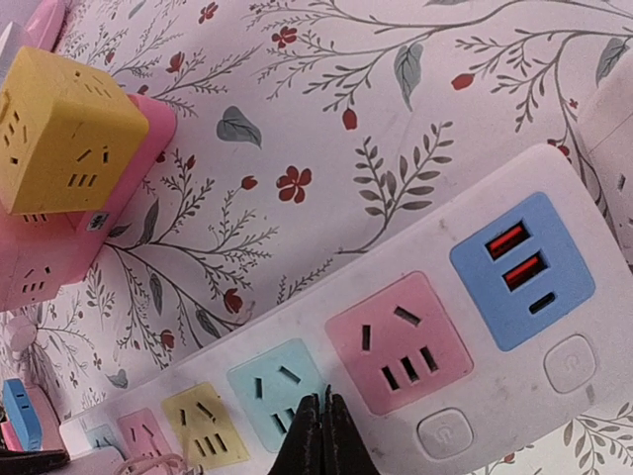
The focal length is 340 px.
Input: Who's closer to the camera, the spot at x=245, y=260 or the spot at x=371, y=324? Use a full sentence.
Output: Of the spot at x=245, y=260 and the spot at x=371, y=324, the shallower in depth is the spot at x=371, y=324.
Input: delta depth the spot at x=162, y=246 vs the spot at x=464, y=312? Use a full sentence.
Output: Seen from the camera, the spot at x=162, y=246 lies further off than the spot at x=464, y=312 by about 8.8 centimetres.
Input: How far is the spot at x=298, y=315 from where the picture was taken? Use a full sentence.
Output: The camera is separated from the spot at x=298, y=315 by 10.3 centimetres.
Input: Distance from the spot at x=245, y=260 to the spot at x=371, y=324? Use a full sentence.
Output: The Euclidean distance from the spot at x=371, y=324 to the spot at x=245, y=260 measures 7.5 centimetres.
